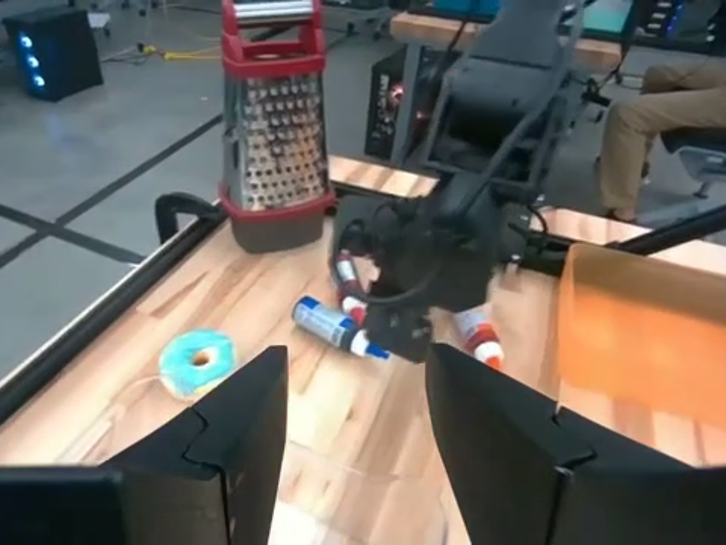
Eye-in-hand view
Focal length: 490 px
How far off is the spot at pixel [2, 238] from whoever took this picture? It's roughly 2.040m from the lens.
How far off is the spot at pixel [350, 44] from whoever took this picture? It's roughly 4.558m from the lens.
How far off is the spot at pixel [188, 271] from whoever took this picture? It's roughly 0.649m from the lens.
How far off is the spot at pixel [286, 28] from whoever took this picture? It's roughly 0.554m from the lens.
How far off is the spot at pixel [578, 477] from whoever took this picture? It's roughly 0.058m from the lens.
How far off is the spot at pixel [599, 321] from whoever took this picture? It's roughly 0.629m from the lens.
